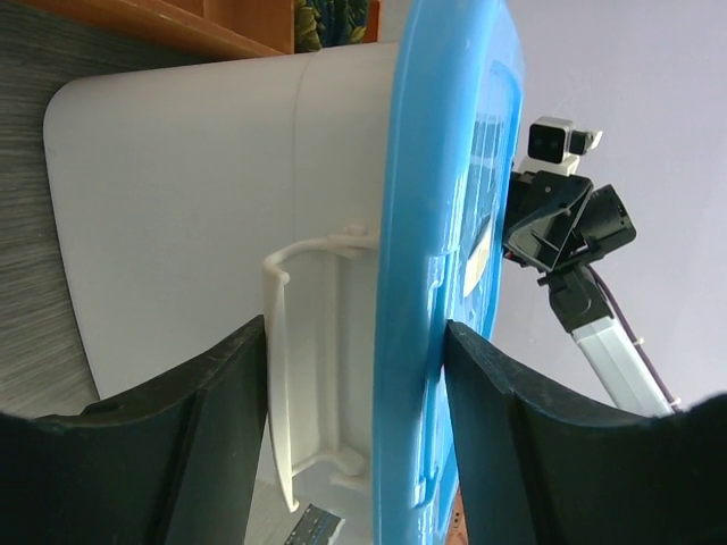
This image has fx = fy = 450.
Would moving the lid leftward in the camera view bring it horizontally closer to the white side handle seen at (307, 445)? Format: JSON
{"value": "yes"}
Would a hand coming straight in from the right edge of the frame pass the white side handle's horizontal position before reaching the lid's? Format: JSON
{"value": "no"}
